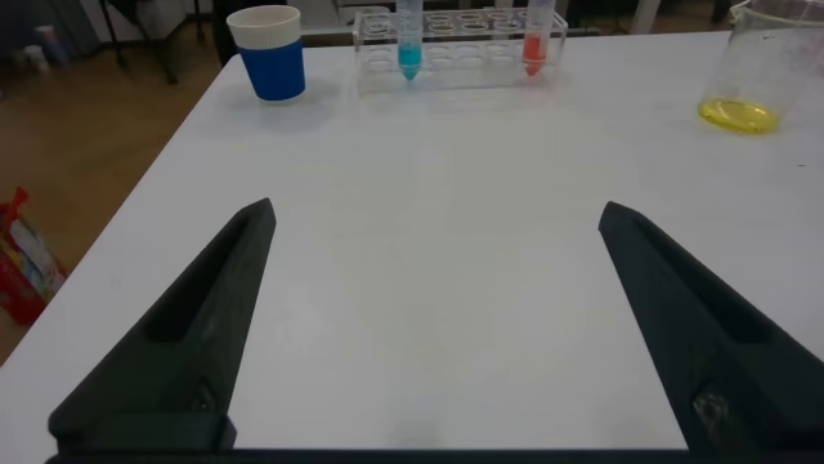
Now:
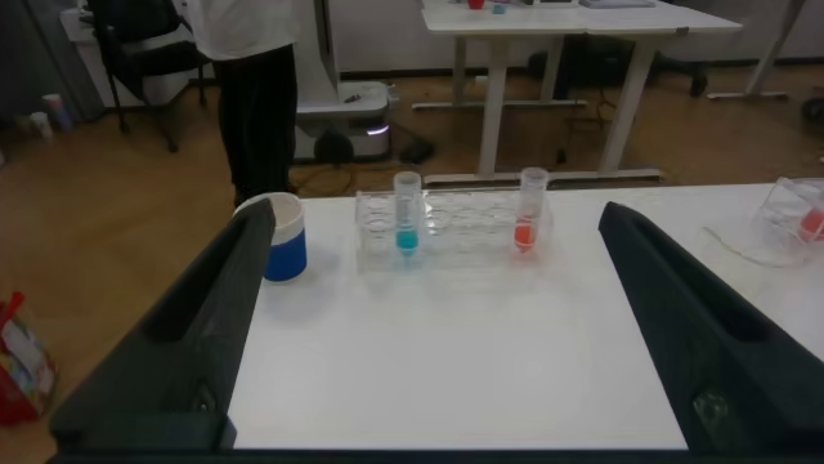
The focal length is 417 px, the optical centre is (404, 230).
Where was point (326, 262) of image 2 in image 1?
[325, 89]
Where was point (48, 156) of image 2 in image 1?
[46, 90]
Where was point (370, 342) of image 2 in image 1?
[371, 142]
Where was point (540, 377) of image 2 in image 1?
[548, 164]
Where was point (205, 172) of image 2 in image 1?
hidden
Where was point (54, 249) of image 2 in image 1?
[59, 173]
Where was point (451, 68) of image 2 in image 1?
out of view
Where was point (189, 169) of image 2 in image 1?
[190, 99]
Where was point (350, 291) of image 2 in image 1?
[351, 109]
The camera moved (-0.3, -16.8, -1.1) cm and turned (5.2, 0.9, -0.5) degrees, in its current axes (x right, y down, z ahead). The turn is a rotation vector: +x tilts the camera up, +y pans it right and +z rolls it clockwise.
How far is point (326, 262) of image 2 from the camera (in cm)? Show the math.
Same point in image 1: (325, 89)
Lens distortion: small
Corrected for the turn = (325, 89) rotated by (-5.2, -0.9, 0.5) degrees = (321, 129)
Parallax in y = 129 - 262 = -133 px
Pixels from centre = 129 - 230 = -101 px
Depth = (focal length * move down - pixels from centre * move ahead) / parallax = (417 * (-16.8) - (-101) * (-1.1)) / (-133) = (-7005.6 - 111.1) / (-133) = -7116.7 / (-133) = 53.5 cm
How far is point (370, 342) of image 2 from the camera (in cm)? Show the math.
Same point in image 1: (371, 142)
Lens distortion: small
Corrected for the turn = (371, 142) rotated by (-5.2, -0.9, 0.5) degrees = (366, 180)
Parallax in y = 180 - 342 = -162 px
Pixels from centre = 180 - 230 = -50 px
Depth = (focal length * move down - pixels from centre * move ahead) / parallax = (417 * (-16.8) - (-50) * (-1.1)) / (-162) = (-7005.6 - 55) / (-162) = -7060.6 / (-162) = 43.6 cm
